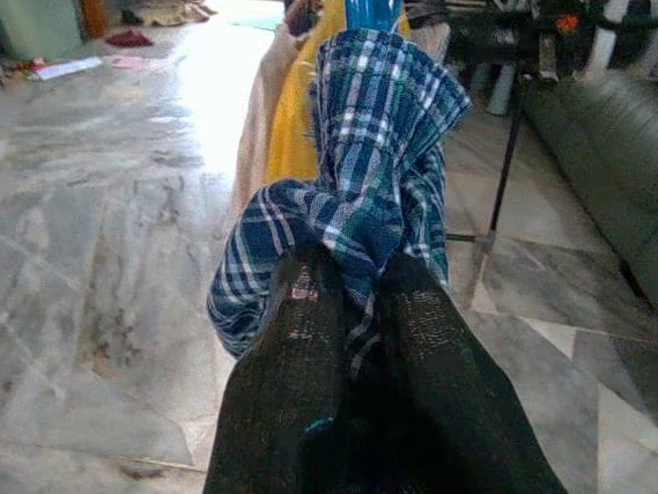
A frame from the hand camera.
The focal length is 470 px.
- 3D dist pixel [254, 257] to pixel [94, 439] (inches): 37.6
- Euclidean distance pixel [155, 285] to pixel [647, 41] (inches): 42.6
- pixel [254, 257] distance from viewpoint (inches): 4.2
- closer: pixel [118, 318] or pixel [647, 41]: pixel [647, 41]
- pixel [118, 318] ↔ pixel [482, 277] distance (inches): 36.6
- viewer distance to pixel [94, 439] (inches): 34.7
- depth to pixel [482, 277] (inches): 50.3
